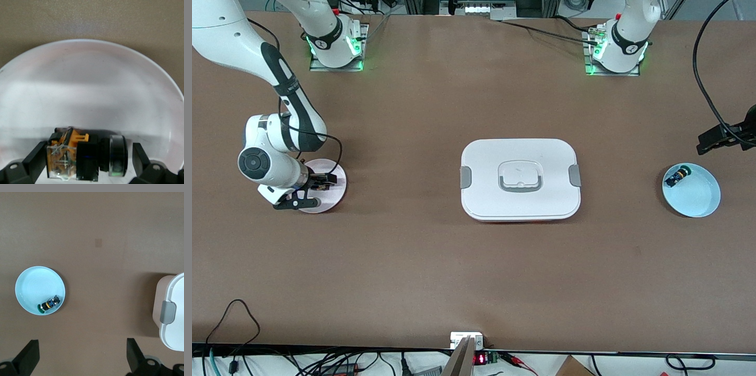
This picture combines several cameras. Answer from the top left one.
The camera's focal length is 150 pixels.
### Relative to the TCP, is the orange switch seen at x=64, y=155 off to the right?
no

